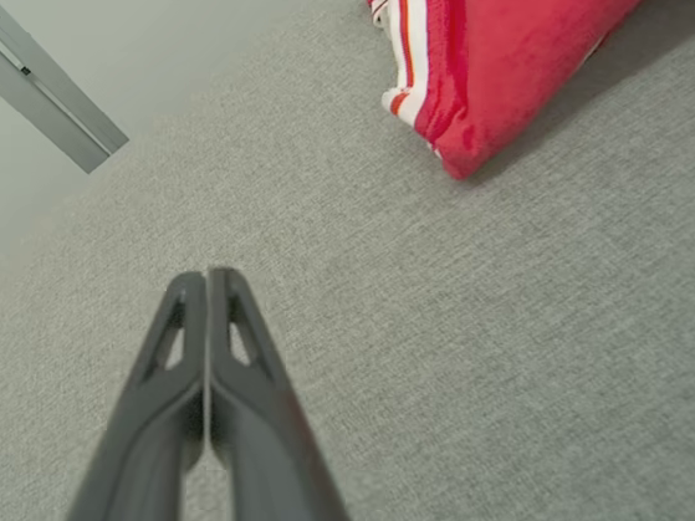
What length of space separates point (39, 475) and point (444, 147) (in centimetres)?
21.5

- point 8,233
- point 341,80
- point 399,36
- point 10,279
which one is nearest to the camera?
point 399,36

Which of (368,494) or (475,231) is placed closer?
(368,494)

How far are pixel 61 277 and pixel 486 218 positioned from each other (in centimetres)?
24.9

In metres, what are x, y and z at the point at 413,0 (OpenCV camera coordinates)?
(0.027, -0.109, 0.269)

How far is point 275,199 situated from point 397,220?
67 mm

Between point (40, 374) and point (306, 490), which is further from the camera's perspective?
point (40, 374)

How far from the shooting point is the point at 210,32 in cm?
70.9

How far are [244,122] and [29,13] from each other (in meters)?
0.45

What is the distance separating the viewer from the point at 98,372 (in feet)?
0.89

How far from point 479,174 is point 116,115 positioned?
607 mm

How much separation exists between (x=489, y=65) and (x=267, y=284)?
0.11 m

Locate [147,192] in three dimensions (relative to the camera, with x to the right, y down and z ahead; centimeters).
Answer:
(-11.9, -4.1, 35.7)

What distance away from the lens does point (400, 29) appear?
265 millimetres

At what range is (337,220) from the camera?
259 mm

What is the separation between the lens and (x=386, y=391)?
0.671ft

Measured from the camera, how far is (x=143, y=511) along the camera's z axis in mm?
62

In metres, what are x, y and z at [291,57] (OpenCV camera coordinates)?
(-0.033, -0.123, 0.374)

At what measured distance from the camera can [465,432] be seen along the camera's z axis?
188 millimetres

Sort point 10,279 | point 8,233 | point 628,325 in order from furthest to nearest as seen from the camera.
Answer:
point 8,233 > point 10,279 > point 628,325

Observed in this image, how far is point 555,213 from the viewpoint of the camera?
0.22 meters

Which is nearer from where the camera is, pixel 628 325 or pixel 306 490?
pixel 306 490

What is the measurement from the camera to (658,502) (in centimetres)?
16.3
